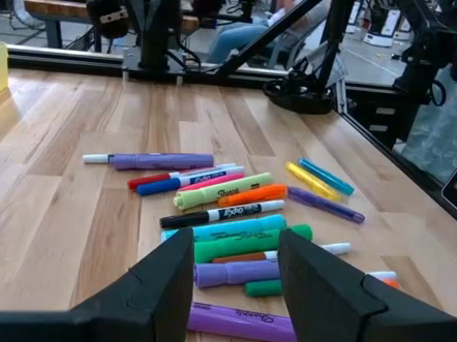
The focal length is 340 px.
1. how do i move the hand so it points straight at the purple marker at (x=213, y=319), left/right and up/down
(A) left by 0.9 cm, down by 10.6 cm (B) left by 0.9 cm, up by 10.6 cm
A
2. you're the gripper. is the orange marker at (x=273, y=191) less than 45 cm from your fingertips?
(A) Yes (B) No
A
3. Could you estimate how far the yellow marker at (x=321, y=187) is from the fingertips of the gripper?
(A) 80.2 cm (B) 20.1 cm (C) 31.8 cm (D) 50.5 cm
C
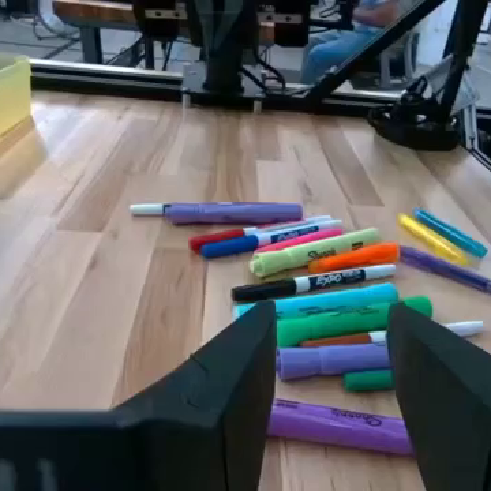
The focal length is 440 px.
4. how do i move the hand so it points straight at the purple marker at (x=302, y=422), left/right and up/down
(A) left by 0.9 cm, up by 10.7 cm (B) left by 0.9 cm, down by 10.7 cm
B
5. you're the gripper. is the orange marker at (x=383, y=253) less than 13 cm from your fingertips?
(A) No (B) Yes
A
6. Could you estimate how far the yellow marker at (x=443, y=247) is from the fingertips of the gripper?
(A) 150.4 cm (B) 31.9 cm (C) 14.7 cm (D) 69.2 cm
B
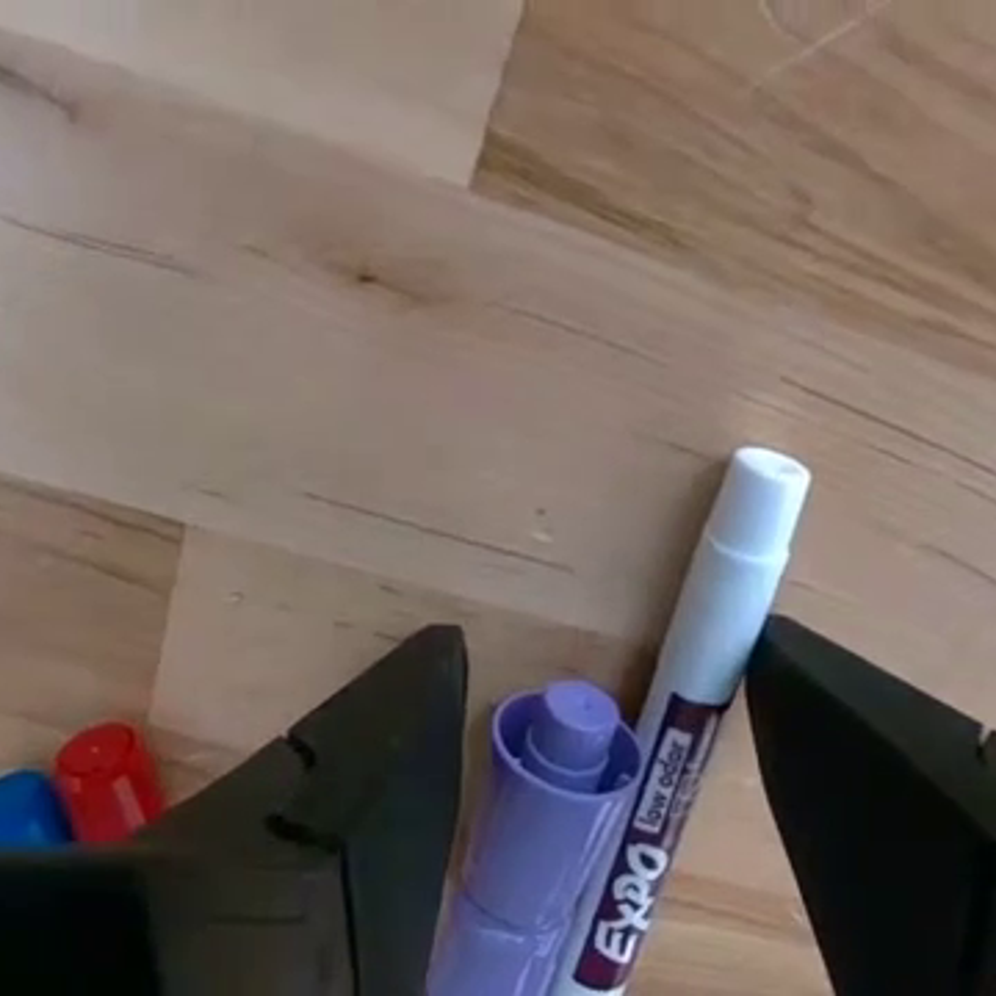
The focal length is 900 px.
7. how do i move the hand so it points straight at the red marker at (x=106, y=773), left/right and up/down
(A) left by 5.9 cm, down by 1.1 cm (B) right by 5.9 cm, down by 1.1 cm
A
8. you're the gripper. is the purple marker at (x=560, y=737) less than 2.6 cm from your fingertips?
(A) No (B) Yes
B
